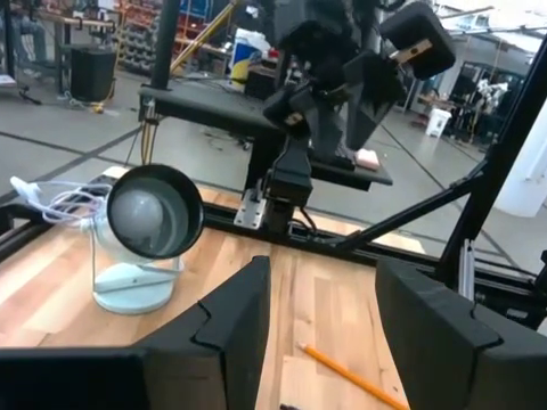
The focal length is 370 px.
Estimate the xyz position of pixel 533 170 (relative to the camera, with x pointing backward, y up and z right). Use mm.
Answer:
(-3319, 327, 2452)

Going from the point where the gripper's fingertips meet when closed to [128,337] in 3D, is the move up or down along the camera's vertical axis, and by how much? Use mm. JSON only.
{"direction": "down", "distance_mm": 148}

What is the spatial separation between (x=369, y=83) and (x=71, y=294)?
0.47 meters

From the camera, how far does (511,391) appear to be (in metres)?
0.05

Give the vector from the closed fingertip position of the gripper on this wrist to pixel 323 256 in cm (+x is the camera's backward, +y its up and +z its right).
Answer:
(-63.6, -8.6, 8.6)

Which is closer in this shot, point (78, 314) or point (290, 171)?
point (78, 314)

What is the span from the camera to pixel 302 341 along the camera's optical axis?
0.53 meters

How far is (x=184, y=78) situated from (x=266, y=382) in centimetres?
100.0

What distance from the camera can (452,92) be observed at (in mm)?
4448

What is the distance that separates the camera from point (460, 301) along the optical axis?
0.07 metres

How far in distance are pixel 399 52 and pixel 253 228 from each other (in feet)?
1.67

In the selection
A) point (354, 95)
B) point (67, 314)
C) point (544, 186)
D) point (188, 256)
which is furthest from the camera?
point (544, 186)

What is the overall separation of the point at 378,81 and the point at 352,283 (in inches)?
18.38

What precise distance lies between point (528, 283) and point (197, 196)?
0.81 metres

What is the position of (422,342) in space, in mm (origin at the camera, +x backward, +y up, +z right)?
(-75, -29, 31)

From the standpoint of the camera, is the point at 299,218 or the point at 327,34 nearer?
the point at 327,34

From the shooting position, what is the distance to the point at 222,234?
2.432 feet

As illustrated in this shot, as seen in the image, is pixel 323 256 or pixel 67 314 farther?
pixel 323 256

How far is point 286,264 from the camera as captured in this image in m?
0.69

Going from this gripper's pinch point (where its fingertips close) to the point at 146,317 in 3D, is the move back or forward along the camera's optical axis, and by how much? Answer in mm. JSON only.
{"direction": "forward", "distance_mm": 399}

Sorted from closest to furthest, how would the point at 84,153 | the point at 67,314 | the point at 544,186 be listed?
the point at 67,314 < the point at 84,153 < the point at 544,186

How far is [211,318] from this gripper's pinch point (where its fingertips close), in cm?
4.9

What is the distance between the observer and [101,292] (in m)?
0.51

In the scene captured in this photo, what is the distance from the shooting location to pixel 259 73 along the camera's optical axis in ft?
3.76

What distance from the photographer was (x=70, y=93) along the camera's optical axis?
363.3cm

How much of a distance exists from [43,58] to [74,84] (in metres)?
0.50

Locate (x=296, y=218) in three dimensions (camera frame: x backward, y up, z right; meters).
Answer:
(-0.841, -0.030, 0.054)
